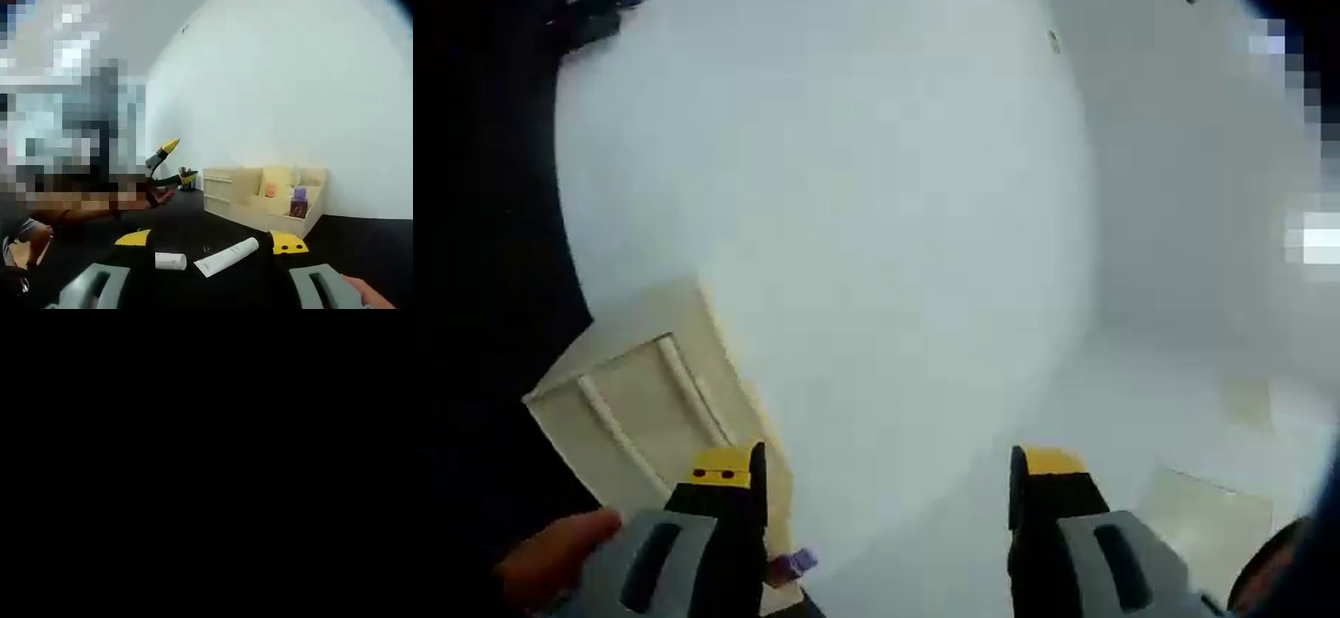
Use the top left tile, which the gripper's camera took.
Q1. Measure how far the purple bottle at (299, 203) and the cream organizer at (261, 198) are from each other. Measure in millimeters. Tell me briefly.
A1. Around 139 millimeters, point to point.

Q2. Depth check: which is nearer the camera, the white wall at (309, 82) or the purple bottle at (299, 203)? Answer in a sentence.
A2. That's the purple bottle.

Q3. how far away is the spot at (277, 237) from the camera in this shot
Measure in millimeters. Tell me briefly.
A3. 82 millimeters from the camera.

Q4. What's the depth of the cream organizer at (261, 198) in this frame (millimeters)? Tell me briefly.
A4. Estimated at 407 millimeters.

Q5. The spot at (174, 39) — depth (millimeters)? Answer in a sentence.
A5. That's 1411 millimeters.

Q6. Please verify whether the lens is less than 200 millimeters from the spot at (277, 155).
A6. Nope

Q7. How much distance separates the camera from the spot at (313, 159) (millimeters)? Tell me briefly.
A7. Roughly 402 millimeters from the viewpoint.

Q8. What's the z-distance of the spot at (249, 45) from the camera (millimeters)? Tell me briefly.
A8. Close to 600 millimeters.

